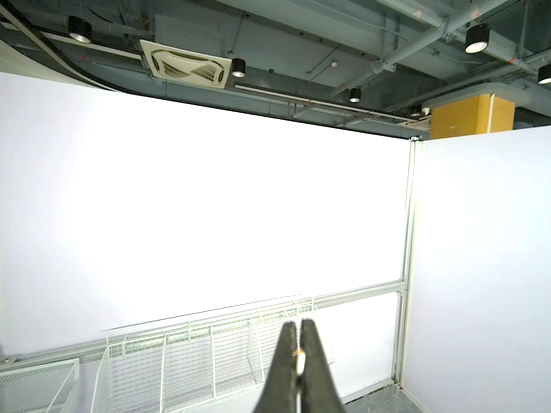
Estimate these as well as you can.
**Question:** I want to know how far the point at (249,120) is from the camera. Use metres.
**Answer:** Roughly 0.668 metres.

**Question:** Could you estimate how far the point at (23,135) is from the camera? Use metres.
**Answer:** Roughly 0.520 metres.

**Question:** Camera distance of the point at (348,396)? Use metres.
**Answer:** Roughly 0.887 metres.

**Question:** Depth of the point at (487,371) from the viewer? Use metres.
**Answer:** Roughly 0.671 metres.

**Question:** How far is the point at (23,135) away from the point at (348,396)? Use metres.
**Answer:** Roughly 1.206 metres.

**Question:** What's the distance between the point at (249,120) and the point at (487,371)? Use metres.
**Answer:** Roughly 1.013 metres.

